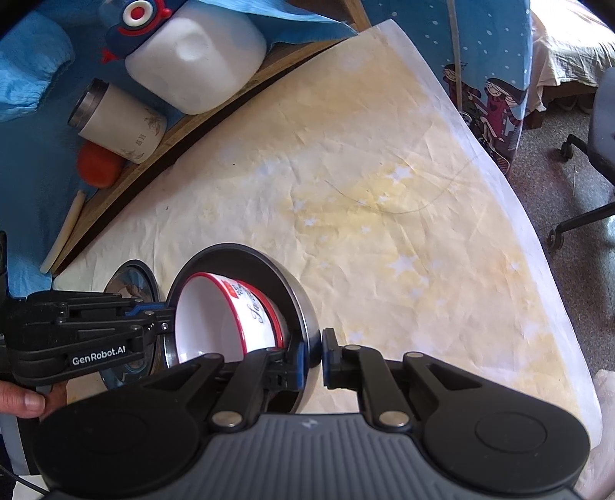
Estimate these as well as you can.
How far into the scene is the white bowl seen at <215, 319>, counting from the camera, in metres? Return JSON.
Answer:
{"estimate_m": 0.163}
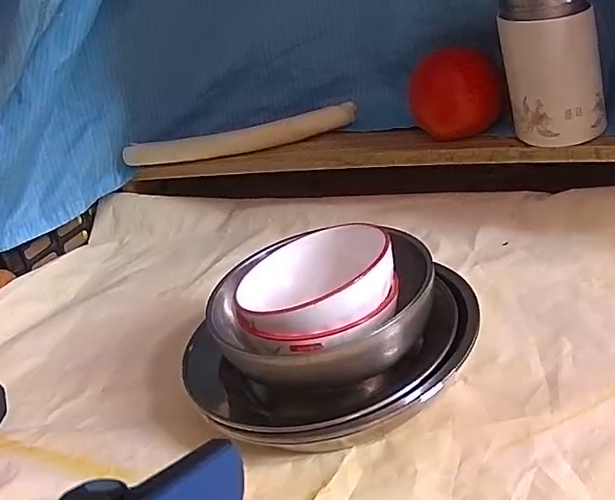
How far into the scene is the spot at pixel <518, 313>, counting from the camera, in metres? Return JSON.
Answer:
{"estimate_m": 0.375}
